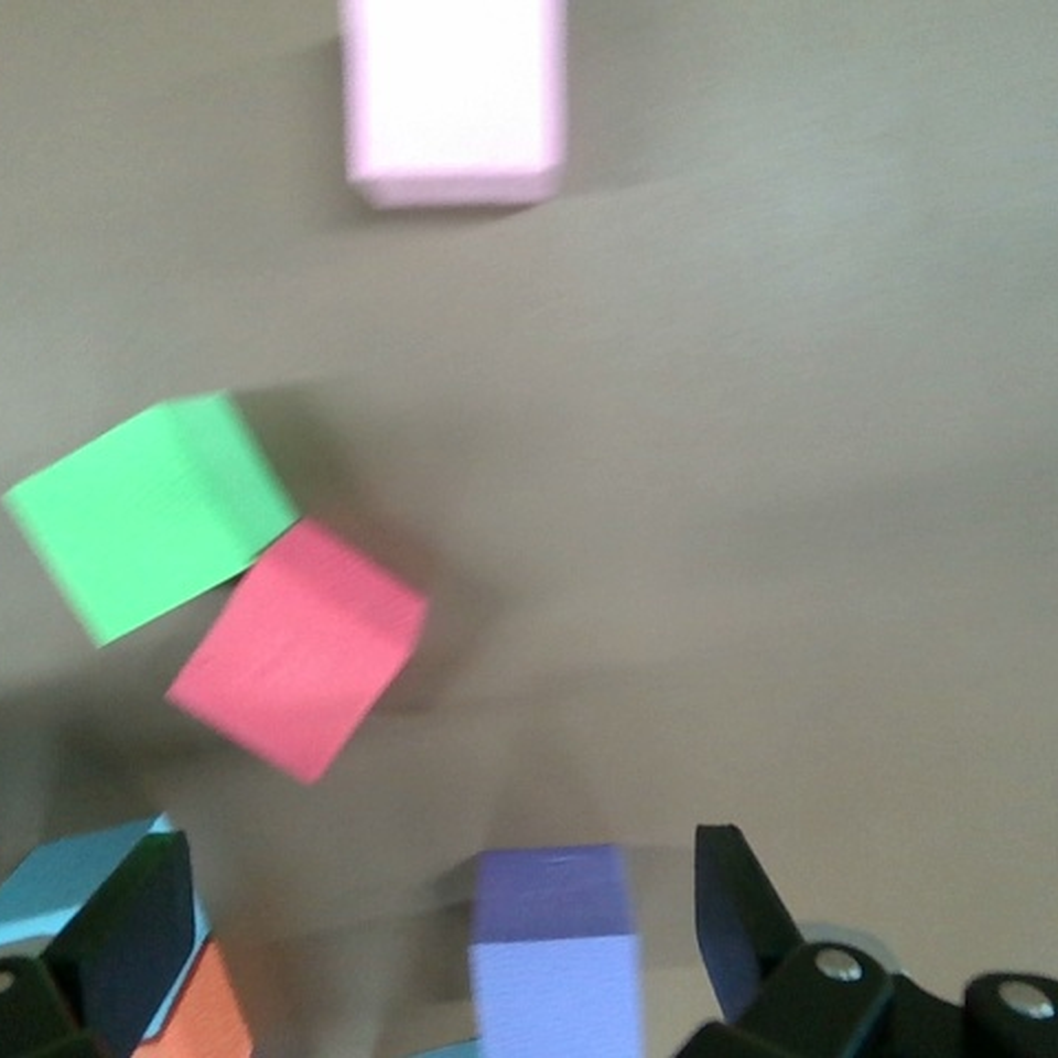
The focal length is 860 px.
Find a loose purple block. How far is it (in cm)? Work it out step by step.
Position in the image: (556, 951)
Endpoints: (470, 952), (640, 952)
Span in the image = 640 − 470 = 170 px
True span ≈ 6.3 cm
Distance from the camera = focal length × true span ÷ span in the image = 860 × 6.3 ÷ 170 = 31.9 cm
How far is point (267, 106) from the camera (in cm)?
30.5
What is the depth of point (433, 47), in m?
0.24
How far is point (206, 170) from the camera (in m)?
0.31
